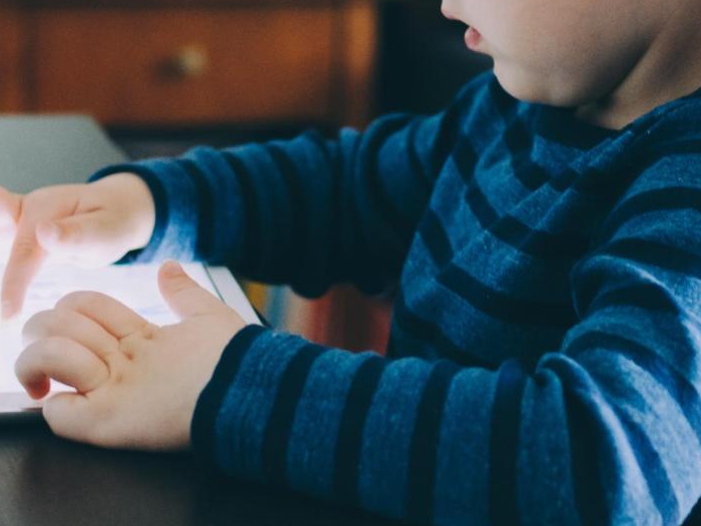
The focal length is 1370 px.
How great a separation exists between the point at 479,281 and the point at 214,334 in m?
0.19

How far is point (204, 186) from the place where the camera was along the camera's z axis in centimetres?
79

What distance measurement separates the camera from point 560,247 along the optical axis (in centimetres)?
62

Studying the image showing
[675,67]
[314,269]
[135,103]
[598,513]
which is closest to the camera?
[598,513]

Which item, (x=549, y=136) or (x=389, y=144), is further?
(x=389, y=144)

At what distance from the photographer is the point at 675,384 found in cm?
47

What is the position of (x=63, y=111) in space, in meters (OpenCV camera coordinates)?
(-0.41, -0.22, 1.97)

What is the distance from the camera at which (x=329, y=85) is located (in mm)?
2079

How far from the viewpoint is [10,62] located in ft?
6.32

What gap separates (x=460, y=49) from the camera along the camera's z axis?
6.77 feet

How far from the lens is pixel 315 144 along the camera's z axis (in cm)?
88

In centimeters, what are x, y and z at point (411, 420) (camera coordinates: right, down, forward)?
(2, 5, 47)

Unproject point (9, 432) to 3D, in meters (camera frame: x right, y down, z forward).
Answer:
(-0.13, 0.06, 0.50)

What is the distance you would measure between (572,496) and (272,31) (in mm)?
1649

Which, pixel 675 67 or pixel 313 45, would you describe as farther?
pixel 313 45

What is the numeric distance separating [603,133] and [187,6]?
4.58 ft

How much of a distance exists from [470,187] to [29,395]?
12.1 inches

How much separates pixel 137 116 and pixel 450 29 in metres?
0.55

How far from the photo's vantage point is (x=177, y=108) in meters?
2.03

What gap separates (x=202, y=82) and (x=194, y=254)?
4.24 ft

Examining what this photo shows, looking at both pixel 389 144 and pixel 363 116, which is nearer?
pixel 389 144

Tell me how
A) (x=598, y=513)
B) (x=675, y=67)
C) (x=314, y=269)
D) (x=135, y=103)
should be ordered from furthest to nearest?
1. (x=135, y=103)
2. (x=314, y=269)
3. (x=675, y=67)
4. (x=598, y=513)

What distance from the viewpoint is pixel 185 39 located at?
200 cm
